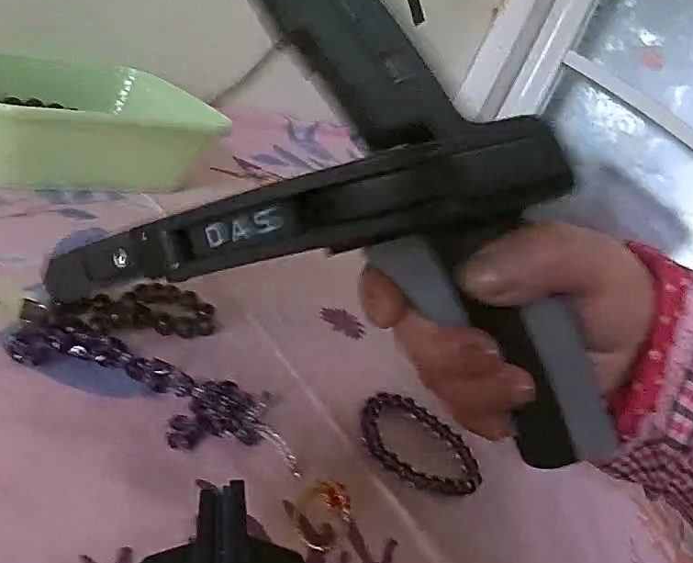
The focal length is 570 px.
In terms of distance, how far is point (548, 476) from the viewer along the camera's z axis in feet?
0.934

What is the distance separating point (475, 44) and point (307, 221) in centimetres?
72.2

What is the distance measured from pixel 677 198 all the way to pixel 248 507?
695mm

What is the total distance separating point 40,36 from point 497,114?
2.041 ft

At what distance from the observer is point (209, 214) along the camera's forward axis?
0.151 m

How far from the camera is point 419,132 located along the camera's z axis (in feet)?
0.511

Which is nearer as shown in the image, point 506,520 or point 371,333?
point 506,520

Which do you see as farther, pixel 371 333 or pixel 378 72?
pixel 371 333

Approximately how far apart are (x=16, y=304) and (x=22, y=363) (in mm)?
36

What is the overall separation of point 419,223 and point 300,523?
0.355ft

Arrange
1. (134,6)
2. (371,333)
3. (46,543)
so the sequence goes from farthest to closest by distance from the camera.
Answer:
(134,6)
(371,333)
(46,543)

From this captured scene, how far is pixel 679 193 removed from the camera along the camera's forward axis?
64.3cm

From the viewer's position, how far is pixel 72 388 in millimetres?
181

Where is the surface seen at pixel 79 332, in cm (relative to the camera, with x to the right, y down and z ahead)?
(-10.2, 1.8, 19.9)

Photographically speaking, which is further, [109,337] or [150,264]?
[109,337]

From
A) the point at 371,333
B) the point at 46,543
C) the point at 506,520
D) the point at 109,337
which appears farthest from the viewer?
the point at 371,333

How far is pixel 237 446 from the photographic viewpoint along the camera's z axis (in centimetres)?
19.8

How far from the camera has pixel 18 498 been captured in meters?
0.135

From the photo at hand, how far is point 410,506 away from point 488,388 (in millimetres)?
61

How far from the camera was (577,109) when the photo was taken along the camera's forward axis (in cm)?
72.0

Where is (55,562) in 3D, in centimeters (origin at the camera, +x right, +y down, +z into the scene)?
(-7.8, 7.7, 12.5)

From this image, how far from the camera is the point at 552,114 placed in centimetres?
74.4

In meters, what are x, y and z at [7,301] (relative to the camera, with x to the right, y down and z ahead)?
(-0.137, 0.005, 0.201)
